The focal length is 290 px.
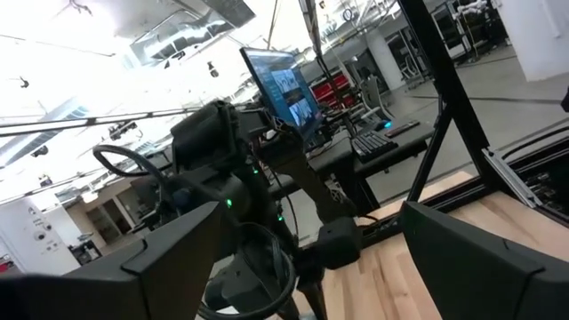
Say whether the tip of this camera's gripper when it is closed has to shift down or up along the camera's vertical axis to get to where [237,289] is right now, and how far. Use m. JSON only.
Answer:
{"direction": "down", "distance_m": 0.096}

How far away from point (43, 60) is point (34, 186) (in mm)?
2577

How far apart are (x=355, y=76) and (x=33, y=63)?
4.515 m

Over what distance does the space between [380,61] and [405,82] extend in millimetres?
583

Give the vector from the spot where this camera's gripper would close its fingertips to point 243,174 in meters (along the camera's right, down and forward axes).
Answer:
(-0.055, -0.007, 0.187)

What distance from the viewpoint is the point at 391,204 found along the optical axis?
33.68 inches

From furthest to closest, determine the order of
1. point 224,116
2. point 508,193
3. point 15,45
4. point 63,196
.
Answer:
point 63,196 → point 15,45 → point 508,193 → point 224,116

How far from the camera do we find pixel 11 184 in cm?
445.6

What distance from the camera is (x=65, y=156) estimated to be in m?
4.765

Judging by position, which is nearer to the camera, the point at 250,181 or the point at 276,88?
the point at 250,181

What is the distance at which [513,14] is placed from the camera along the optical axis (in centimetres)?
350.0

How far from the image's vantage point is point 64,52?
10.577 feet

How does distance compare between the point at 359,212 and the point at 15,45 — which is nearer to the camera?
the point at 359,212

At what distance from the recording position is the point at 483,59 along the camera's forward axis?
17.215 feet

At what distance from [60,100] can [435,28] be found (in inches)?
187.77

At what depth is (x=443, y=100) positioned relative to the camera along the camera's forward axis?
2.067ft

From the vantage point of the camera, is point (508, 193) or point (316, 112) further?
point (316, 112)

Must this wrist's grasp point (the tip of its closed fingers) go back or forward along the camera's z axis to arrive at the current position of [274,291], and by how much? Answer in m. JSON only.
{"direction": "forward", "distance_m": 0.145}

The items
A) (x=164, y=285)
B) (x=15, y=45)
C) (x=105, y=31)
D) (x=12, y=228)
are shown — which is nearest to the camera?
(x=164, y=285)

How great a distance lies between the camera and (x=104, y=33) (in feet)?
10.789

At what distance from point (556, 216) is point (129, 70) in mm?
4733

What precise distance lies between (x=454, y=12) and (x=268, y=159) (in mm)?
6073

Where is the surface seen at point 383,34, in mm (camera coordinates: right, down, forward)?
(1711, -2282, 5079)

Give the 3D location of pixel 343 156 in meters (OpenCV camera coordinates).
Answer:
(0.236, -0.029, 1.206)

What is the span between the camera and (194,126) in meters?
0.299

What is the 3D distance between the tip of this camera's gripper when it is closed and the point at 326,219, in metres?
0.608

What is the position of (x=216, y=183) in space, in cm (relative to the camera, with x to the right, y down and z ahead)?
(-6.0, 1.8, 24.6)
